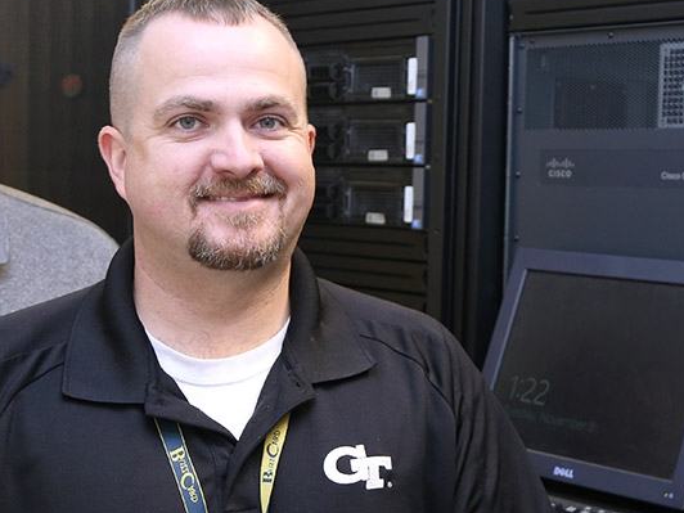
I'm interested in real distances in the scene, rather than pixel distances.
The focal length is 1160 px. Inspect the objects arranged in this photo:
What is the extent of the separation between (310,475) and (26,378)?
0.99 feet

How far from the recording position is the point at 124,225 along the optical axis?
222 centimetres

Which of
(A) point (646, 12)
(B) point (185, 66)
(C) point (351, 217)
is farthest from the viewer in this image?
(C) point (351, 217)

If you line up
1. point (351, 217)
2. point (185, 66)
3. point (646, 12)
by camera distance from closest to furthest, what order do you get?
point (185, 66) < point (646, 12) < point (351, 217)

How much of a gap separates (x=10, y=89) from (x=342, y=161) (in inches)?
25.3

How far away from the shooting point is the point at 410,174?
211cm

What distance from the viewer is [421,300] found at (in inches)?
83.2

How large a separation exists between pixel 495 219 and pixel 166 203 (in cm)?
103

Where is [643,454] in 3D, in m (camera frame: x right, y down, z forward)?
(0.45, 0.30, 1.79)

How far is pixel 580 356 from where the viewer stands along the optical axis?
1.92 m

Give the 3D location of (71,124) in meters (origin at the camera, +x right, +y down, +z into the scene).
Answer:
(-0.52, -0.25, 2.19)

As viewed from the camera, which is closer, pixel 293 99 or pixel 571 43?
pixel 293 99

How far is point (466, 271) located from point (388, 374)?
2.79ft

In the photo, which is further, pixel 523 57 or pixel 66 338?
pixel 523 57

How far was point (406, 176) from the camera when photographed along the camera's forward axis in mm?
2118

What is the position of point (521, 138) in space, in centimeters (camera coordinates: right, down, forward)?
(31, -21, 205)

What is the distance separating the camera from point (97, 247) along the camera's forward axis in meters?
1.84

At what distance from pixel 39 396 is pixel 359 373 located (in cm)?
33

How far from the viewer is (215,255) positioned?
3.72ft

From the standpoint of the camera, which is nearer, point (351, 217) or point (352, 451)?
point (352, 451)

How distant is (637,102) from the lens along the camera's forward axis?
1.89 metres

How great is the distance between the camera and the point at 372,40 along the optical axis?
217 centimetres

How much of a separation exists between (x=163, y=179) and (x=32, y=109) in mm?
1118
